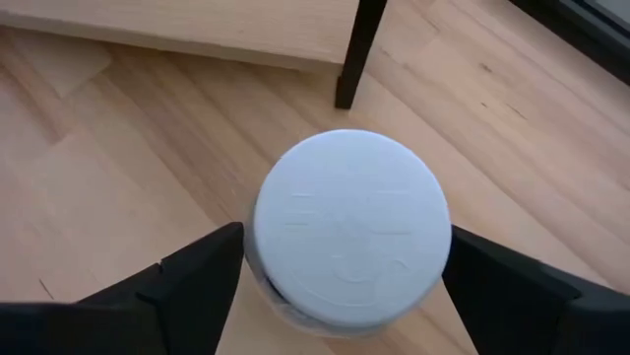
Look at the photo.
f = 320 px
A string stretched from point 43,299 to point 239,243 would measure 15.5 centimeters.
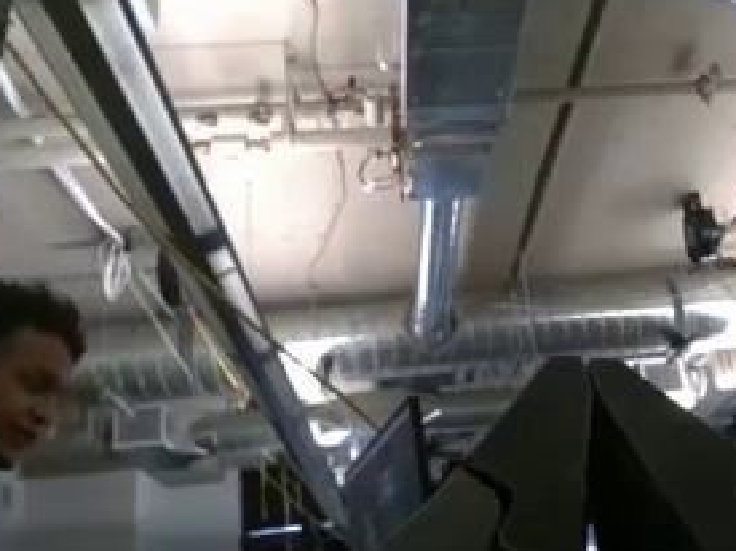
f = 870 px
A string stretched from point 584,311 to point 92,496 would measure 309.3 centimeters.
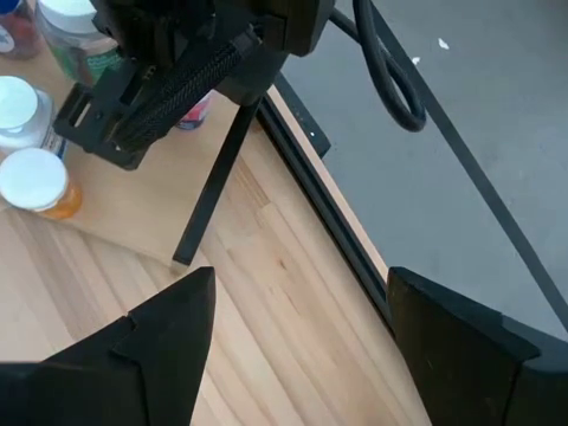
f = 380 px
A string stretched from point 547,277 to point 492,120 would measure 69.0 centimeters.
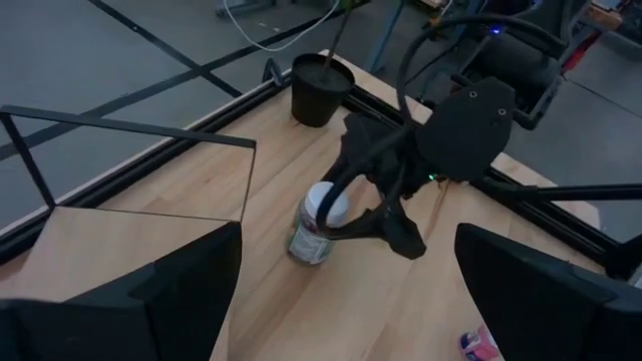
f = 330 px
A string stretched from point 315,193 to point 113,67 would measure 199.5 centimeters.
